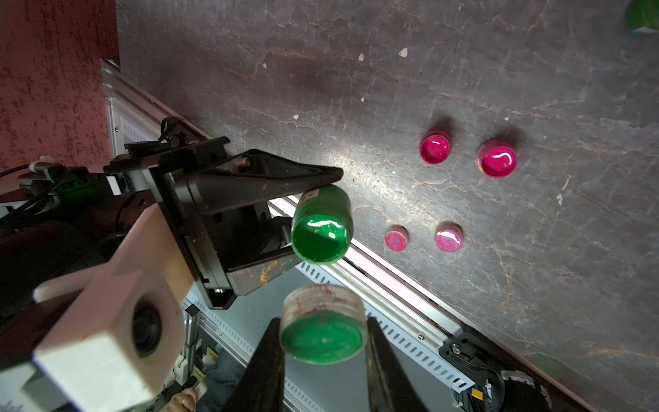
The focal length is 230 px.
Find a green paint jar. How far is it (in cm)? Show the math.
Position in the image: (321, 232)
Opposite edges: (322, 187), (322, 263)
Size in the image = 263 − 187 = 76 px
Physical size ≈ 3.8 cm
Distance = focal length × physical size ÷ size in the image = 230 × 3.8 ÷ 76 = 11.5 cm
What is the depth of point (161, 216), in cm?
13.3
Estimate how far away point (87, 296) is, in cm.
7.5
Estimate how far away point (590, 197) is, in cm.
23.2
